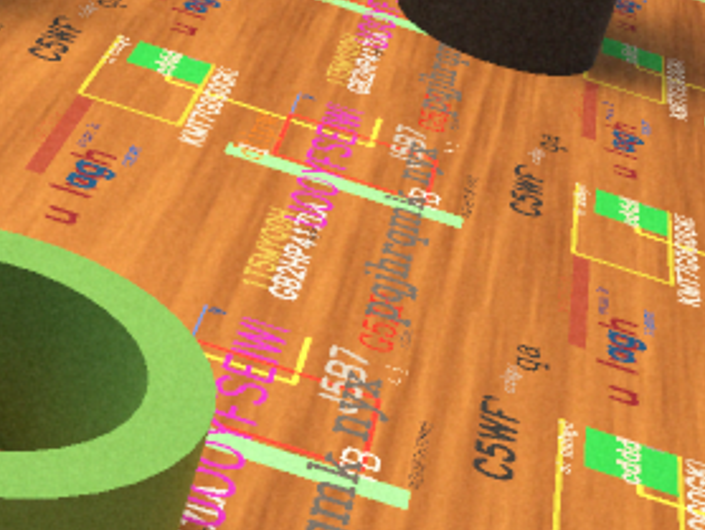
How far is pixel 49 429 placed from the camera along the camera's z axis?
0.475m

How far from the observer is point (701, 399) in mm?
607

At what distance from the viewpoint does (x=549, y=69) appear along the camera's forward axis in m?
0.817

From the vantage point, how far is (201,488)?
19.38 inches

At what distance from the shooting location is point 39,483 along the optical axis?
1.286ft

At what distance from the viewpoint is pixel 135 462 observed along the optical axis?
0.407 metres

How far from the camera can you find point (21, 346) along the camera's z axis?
470 mm

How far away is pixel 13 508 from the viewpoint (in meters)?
0.387
